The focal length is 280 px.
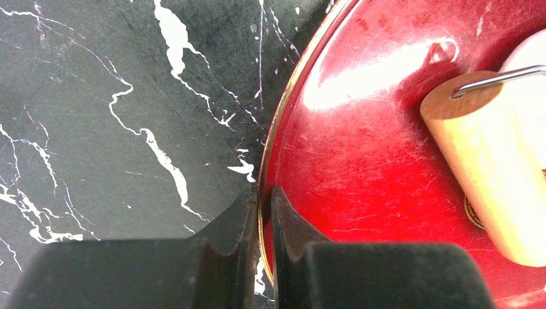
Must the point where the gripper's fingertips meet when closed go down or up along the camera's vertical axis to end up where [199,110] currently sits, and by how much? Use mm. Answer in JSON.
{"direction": "up", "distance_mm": 40}

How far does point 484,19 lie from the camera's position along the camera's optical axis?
0.112 meters

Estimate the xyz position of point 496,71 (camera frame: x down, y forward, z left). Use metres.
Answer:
(-0.038, 0.120, -0.099)

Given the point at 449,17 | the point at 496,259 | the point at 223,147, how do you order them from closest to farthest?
the point at 449,17 → the point at 223,147 → the point at 496,259

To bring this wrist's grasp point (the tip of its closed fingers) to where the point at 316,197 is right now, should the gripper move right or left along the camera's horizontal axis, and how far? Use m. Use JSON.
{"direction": "right", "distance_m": 0.029}

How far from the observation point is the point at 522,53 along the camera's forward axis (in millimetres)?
111

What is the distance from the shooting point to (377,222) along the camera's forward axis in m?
0.164

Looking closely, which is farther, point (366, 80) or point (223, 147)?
point (223, 147)

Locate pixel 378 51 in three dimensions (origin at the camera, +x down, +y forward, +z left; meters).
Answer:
(-0.045, 0.117, -0.047)

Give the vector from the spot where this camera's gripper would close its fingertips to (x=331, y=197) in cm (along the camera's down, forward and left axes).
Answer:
(0.4, 0.4, -3.7)

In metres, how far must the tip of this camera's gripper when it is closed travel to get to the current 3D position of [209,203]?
0.034

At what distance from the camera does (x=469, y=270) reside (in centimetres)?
3.2

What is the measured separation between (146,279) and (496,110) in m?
0.124

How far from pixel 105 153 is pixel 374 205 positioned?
0.148m

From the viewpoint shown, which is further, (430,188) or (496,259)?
(496,259)

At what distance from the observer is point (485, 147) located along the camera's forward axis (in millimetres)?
109

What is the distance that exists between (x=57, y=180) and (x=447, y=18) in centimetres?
20.4

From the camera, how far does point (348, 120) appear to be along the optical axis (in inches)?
5.14

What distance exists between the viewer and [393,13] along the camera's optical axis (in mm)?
110

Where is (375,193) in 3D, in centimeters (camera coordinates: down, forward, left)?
(2.0, 15.3, -5.9)

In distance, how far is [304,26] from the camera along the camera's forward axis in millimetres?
116

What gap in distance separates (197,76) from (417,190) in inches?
5.06

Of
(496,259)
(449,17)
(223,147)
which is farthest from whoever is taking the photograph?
(496,259)

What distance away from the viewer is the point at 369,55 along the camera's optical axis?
0.385 feet

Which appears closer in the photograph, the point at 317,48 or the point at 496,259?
the point at 317,48

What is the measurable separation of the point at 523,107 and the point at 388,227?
3.46 inches
